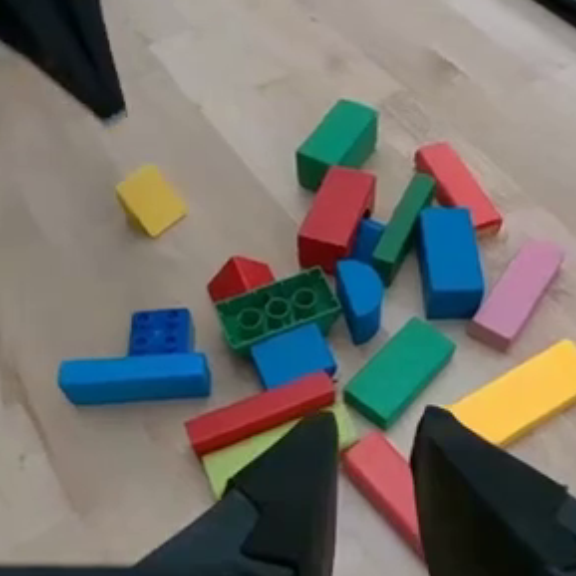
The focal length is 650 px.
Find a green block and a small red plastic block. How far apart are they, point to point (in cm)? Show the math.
Green block: at (417, 353), depth ≈ 34.8 cm
Small red plastic block: at (266, 409), depth ≈ 32.1 cm
Offset in the image plane ≈ 8.4 cm
Depth offset = 34.8 - 32.1 = 2.7 cm
Distance = sqrt(offset in the image plane^2 + depth offset^2) = sqrt(8.4^2 + 2.7^2) = 8.8 cm
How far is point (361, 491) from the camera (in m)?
0.318
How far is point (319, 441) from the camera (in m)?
0.089
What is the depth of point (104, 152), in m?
0.460
